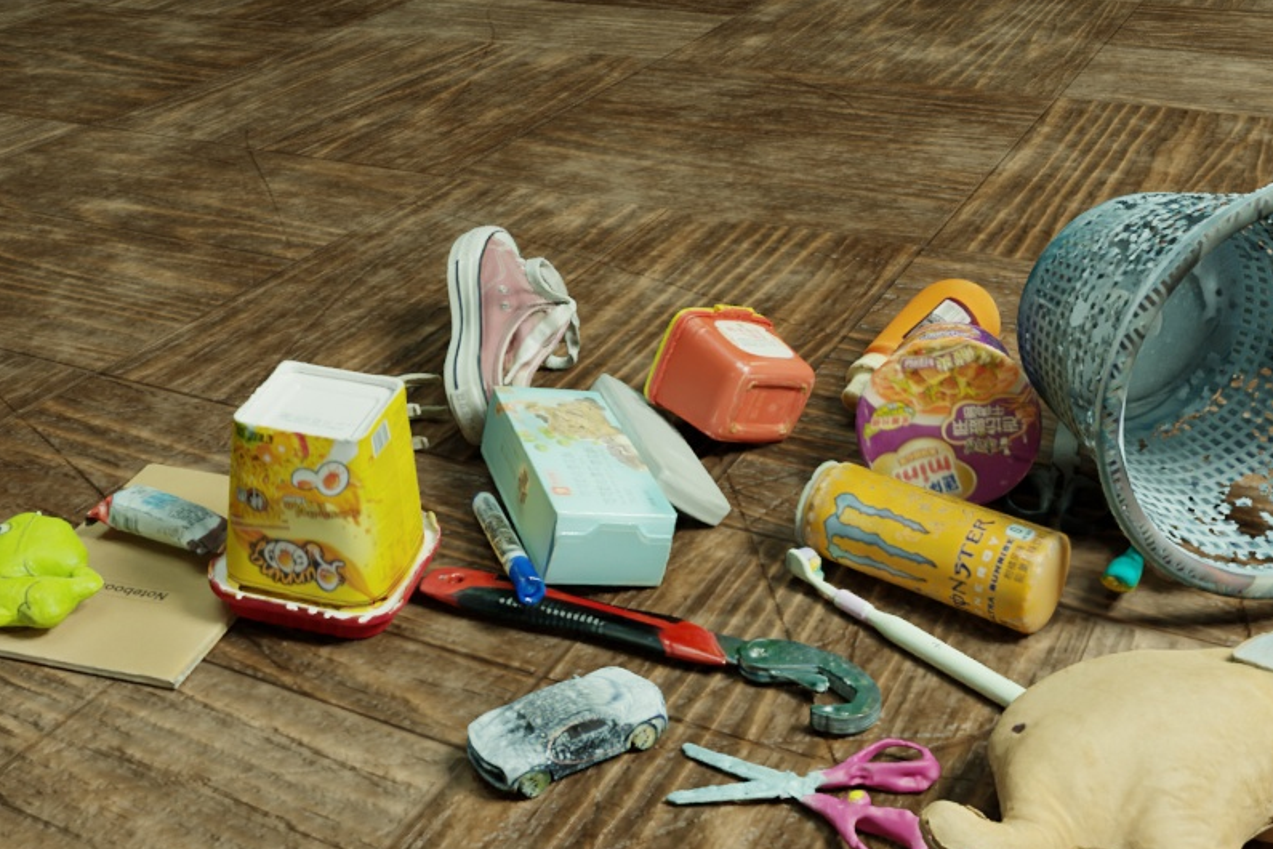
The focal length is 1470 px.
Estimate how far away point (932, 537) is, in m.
0.799
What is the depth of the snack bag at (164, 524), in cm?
89.9
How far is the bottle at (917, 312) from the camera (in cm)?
104.0
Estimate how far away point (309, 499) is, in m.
0.773
